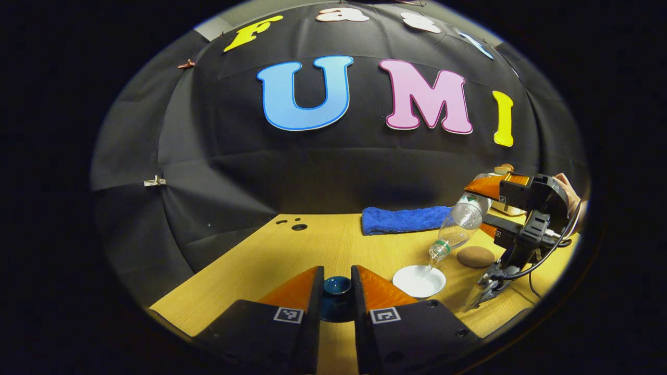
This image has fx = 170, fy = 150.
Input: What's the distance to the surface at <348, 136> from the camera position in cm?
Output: 49.4 centimetres.
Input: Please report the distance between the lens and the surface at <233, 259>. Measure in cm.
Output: 31.9 centimetres.
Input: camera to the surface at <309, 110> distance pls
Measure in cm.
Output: 45.3 centimetres.
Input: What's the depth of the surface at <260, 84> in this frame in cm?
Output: 42.3 centimetres.
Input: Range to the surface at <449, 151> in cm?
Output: 47.9 centimetres.
